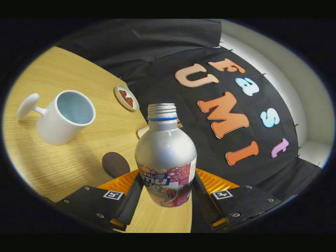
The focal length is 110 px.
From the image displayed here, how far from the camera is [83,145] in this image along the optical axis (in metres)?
0.189

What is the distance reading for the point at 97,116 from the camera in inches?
11.36

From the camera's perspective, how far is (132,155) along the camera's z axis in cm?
37.9

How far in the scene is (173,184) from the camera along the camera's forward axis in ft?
0.334

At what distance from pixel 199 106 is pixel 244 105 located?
349 mm

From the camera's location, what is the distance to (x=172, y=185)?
0.334 feet

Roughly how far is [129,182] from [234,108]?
0.828 metres

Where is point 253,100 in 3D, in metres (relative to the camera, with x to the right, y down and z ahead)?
(0.655, -0.231, 0.680)

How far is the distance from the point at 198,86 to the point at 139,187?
0.829m

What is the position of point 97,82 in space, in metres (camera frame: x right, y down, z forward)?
(-0.274, -0.197, 0.356)

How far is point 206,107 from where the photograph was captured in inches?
30.11

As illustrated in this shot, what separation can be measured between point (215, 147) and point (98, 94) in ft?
2.473

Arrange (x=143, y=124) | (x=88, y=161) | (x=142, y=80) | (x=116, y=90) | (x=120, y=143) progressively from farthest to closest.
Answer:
1. (x=142, y=80)
2. (x=143, y=124)
3. (x=116, y=90)
4. (x=120, y=143)
5. (x=88, y=161)

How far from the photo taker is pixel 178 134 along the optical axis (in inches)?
4.27

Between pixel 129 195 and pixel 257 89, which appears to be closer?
pixel 129 195

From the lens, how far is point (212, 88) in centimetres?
76.1

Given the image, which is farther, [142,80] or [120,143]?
[142,80]
